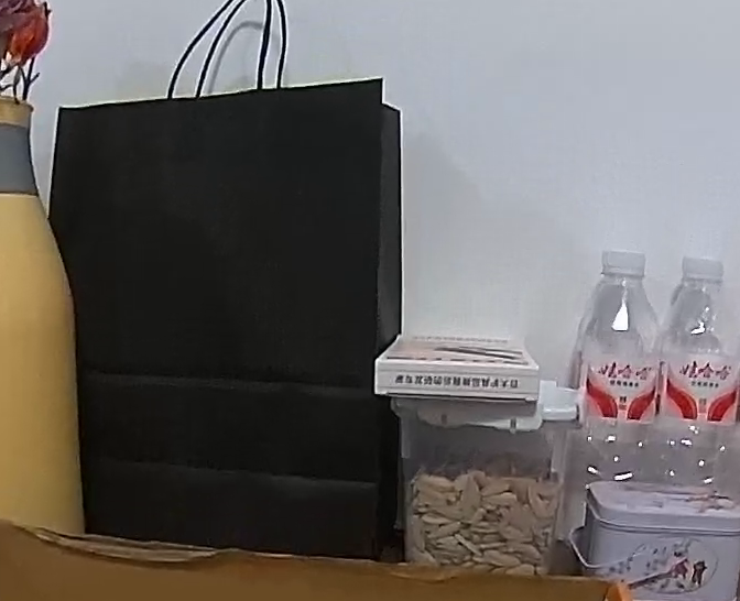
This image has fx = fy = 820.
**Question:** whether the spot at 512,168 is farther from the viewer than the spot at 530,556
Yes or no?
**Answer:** Yes.

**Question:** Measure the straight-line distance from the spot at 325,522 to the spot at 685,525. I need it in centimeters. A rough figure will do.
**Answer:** Around 24 cm, point to point.

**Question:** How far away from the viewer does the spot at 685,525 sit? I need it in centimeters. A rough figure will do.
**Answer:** Close to 48 cm.

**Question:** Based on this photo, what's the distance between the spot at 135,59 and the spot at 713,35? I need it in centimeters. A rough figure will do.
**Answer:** 47 cm or so.

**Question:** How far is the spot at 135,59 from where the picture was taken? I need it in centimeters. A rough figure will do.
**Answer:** It's about 67 cm away.

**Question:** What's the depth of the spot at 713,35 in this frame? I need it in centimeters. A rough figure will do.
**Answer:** It's 59 cm away.

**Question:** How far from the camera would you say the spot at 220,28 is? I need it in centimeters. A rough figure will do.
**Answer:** About 65 cm.

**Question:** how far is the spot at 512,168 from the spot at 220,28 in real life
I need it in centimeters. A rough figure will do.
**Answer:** 26 cm

